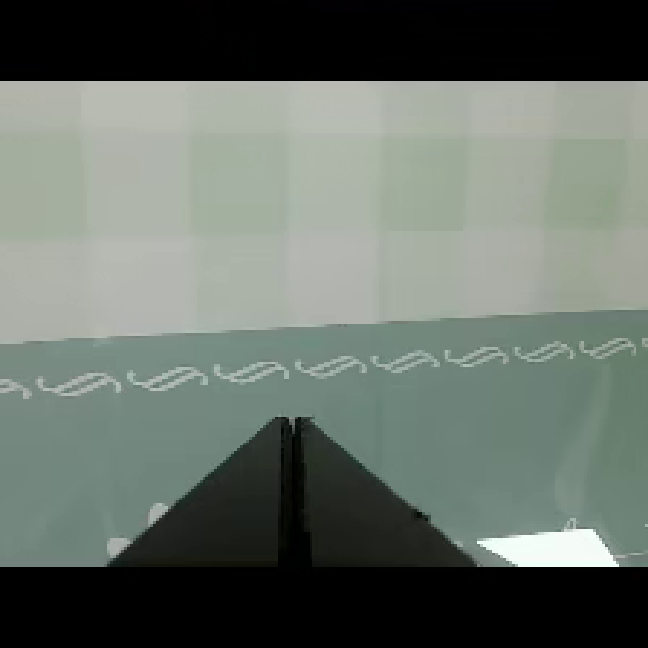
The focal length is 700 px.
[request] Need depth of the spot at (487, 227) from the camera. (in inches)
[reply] The depth is 12.1 inches.
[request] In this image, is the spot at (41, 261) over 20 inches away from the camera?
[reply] no
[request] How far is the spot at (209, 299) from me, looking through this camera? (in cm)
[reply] Maybe 28.3 centimeters.
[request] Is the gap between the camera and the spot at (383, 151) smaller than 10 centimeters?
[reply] no
